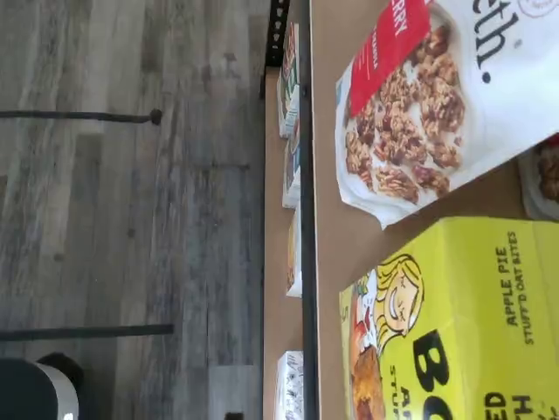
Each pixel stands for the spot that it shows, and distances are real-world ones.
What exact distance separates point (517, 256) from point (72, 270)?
3.257ft

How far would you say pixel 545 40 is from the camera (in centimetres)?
19.7

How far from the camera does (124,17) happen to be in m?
1.254

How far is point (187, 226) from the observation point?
3.591 feet

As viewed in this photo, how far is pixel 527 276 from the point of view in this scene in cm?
19.1

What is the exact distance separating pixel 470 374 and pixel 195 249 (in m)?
0.935

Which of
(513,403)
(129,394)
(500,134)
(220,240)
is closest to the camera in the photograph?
(513,403)

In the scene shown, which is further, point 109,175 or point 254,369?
point 109,175

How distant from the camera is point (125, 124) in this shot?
116.0 cm

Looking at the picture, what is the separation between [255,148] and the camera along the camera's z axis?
1171mm

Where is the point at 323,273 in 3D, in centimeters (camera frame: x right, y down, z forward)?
(2.4, 3.5, 34.3)

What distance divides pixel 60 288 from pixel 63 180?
8.98 inches

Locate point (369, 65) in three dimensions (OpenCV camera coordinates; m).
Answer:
(0.049, -0.091, 0.313)

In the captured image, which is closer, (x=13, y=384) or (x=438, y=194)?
(x=438, y=194)

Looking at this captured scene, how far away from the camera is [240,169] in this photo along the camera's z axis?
1.150 meters

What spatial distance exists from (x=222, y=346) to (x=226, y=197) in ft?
1.016

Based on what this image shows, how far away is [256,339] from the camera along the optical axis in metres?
1.031

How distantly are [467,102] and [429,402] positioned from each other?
0.130m

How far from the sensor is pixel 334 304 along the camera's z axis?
0.336m

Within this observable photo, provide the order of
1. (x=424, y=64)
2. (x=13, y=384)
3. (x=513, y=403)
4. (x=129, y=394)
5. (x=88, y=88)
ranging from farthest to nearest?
(x=88, y=88)
(x=129, y=394)
(x=13, y=384)
(x=424, y=64)
(x=513, y=403)

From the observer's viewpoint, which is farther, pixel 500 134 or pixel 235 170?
pixel 235 170

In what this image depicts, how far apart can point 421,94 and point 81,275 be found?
926 mm

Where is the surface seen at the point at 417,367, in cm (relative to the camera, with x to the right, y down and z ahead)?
(5.1, 5.8, 20.7)
